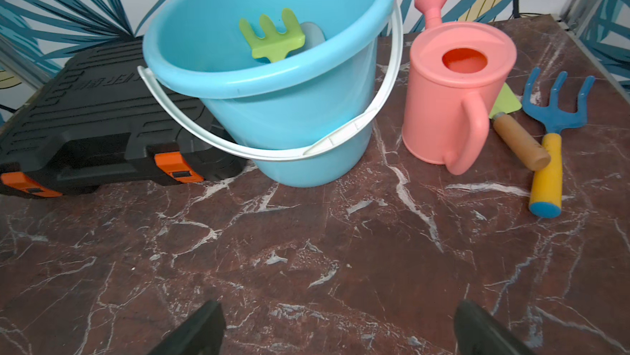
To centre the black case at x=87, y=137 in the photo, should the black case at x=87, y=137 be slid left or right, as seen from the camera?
Right.
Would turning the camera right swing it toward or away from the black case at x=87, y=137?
Away from.
